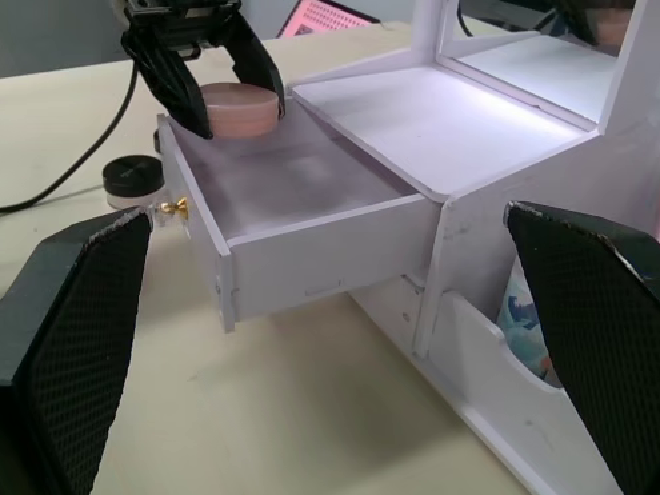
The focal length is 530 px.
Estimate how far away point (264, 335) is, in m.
0.31
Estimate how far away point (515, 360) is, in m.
0.23
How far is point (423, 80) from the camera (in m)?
0.36
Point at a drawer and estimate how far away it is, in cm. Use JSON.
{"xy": [304, 199], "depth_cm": 31.6}
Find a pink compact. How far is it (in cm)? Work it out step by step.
Position in the image: (243, 111)
Endpoints: (207, 110), (278, 110)
Span in the image = 278 - 207 = 71 px
Physical span ≈ 4.3 cm
Distance from the camera = focal length * physical span / span in the image = 530 * 4.3 / 71 = 32.1 cm
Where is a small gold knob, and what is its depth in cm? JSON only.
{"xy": [183, 208], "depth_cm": 27.3}
